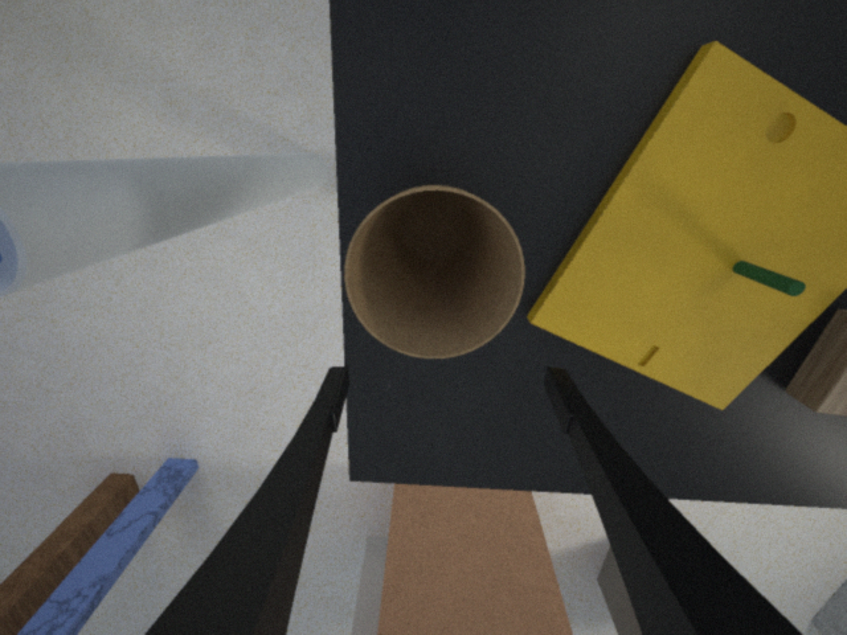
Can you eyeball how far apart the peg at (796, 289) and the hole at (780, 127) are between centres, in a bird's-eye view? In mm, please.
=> 85 mm
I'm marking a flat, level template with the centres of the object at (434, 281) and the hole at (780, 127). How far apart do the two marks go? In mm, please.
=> 213 mm
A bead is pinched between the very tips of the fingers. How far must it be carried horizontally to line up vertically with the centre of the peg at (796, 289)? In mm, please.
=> 205 mm
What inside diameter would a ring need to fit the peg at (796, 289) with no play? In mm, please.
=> 9 mm
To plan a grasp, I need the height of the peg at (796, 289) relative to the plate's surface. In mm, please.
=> 44 mm
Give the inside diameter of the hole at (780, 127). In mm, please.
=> 16 mm
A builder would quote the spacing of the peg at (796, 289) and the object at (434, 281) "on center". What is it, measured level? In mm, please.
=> 211 mm
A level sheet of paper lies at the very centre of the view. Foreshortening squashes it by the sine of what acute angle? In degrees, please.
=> 65 deg
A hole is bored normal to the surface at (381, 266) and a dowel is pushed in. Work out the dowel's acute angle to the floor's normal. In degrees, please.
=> 83 deg
